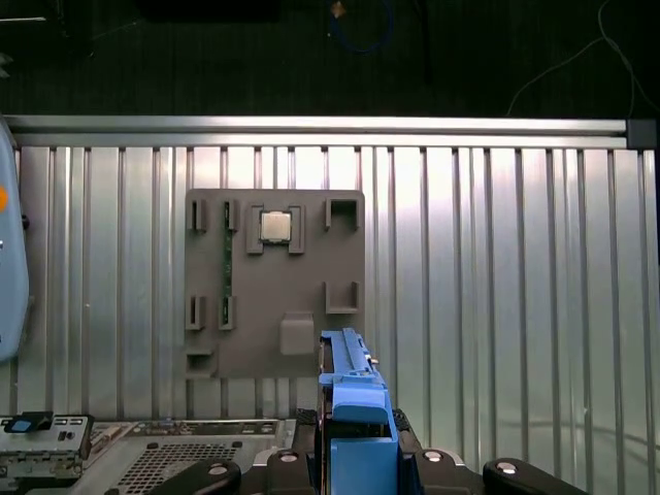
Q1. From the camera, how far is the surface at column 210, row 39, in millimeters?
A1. 1283 millimeters.

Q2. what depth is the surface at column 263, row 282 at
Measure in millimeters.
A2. 467 millimeters.

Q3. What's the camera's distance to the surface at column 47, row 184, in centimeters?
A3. 47 centimeters.

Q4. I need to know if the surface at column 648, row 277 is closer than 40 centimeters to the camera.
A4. No.

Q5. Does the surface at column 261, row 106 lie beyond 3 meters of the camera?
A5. No.

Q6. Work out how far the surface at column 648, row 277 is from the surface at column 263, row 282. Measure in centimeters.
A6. 47 centimeters.

